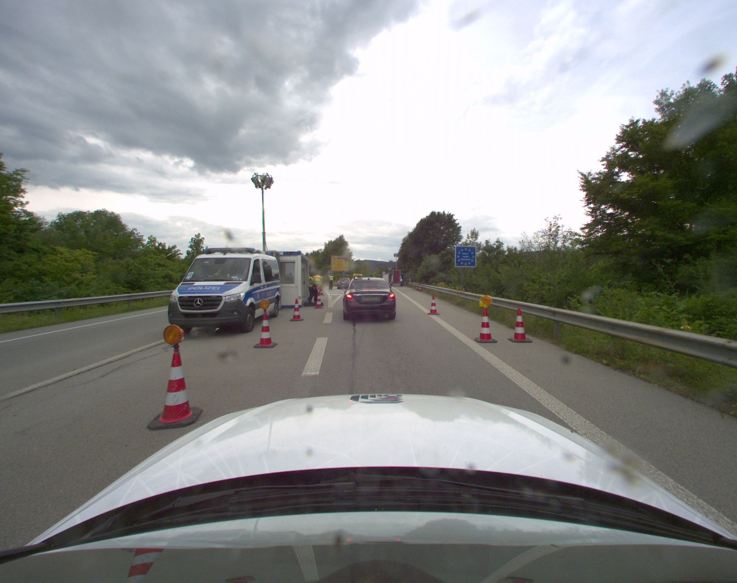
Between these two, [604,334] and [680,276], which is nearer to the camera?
[604,334]

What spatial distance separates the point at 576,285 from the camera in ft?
37.6

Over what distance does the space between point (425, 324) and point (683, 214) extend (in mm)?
9310

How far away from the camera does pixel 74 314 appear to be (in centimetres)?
1369

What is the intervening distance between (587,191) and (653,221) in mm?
3272

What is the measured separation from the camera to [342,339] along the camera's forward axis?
7.70 m

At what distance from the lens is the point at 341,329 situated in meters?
9.30

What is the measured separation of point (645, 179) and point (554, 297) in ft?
16.2

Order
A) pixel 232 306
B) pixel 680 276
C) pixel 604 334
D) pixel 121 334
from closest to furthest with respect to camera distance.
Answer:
pixel 604 334
pixel 232 306
pixel 121 334
pixel 680 276

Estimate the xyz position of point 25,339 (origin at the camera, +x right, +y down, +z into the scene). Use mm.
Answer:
(-8842, 1203, 8375)

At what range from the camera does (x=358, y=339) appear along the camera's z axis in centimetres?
767

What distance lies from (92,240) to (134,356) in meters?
32.4

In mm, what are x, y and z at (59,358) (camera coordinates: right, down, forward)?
(-6029, 1274, 6347)

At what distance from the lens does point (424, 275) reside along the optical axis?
34.6m

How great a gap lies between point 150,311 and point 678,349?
18096 mm

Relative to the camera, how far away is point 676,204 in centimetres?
1005

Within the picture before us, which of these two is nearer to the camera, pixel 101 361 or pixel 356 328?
pixel 101 361

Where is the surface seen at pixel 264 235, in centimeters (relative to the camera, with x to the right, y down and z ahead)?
(-486, -261, 1479)

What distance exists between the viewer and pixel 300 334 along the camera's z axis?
8.42 metres

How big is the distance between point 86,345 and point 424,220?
160 ft

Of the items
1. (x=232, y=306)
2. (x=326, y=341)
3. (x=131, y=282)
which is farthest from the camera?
(x=131, y=282)

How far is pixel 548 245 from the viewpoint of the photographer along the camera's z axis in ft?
52.3

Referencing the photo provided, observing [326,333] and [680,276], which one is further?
[680,276]
